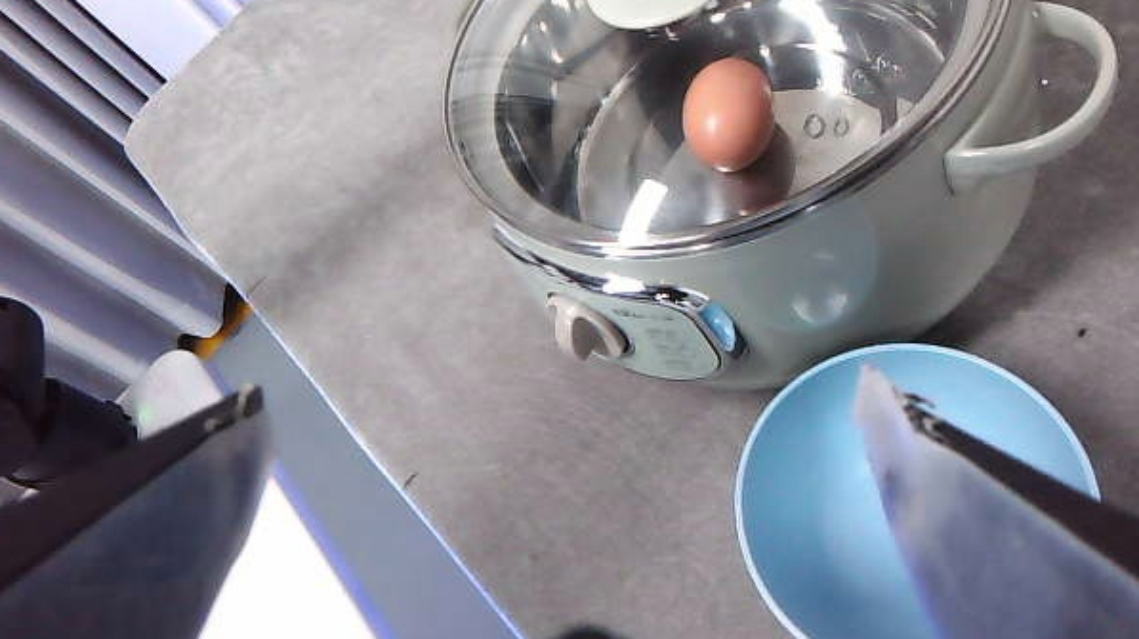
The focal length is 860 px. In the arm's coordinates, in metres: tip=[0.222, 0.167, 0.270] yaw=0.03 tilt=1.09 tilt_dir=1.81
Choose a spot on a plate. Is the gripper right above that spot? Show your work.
Plate: at (817, 523)
Going straight down, the gripper lands: below the picture
Gap right in the picture: about 0.011 m
Gap up in the picture: about 0.067 m
Picture right, in the arm's axes = (cos(yaw), sin(yaw)) = (cos(0.03), sin(0.03)) = (1.000, 0.030)
Picture up, in the arm's axes = (-sin(yaw), cos(yaw)) = (-0.030, 1.000)
Move = gap right * picture right + gap up * picture up = 0.011 * (1.000, 0.030) + 0.067 * (-0.030, 1.000) = (0.009, 0.067) m
Target = tip + move = (0.222, 0.167) + (0.009, 0.067) = (0.231, 0.234) m
Length of the move = sqrt(0.009^2 + 0.067^2) = 0.068 m
Lined up (within 0.02 m)? 0.068 >= 0.02, so no
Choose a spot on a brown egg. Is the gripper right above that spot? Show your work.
Brown egg: at (729, 113)
Going straight down, the gripper lands: below the picture
Gap right in the picture: about 0.013 m
Gap up in the picture: about 0.221 m
Picture right, in the arm's axes = (cos(yaw), sin(yaw)) = (cos(0.03), sin(0.03)) = (1.000, 0.030)
Picture up, in the arm's axes = (-sin(yaw), cos(yaw)) = (-0.030, 1.000)
Move = gap right * picture right + gap up * picture up = 0.013 * (1.000, 0.030) + 0.221 * (-0.030, 1.000) = (0.006, 0.221) m
Target = tip + move = (0.222, 0.167) + (0.006, 0.221) = (0.228, 0.388) m
Length of the move = sqrt(0.006^2 + 0.221^2) = 0.221 m
Lined up (within 0.02 m)? 0.221 >= 0.02, so no
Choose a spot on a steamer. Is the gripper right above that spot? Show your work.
Steamer: at (769, 248)
Going straight down, the gripper lands: below the picture
Gap right in the picture: about 0.022 m
Gap up in the picture: about 0.121 m
Picture right, in the arm's axes = (cos(yaw), sin(yaw)) = (cos(0.03), sin(0.03)) = (1.000, 0.030)
Picture up, in the arm's axes = (-sin(yaw), cos(yaw)) = (-0.030, 1.000)
Move = gap right * picture right + gap up * picture up = 0.022 * (1.000, 0.030) + 0.121 * (-0.030, 1.000) = (0.018, 0.122) m
Target = tip + move = (0.222, 0.167) + (0.018, 0.122) = (0.240, 0.289) m
Length of the move = sqrt(0.018^2 + 0.122^2) = 0.123 m
Lined up (within 0.02 m)? 0.123 >= 0.02, so no
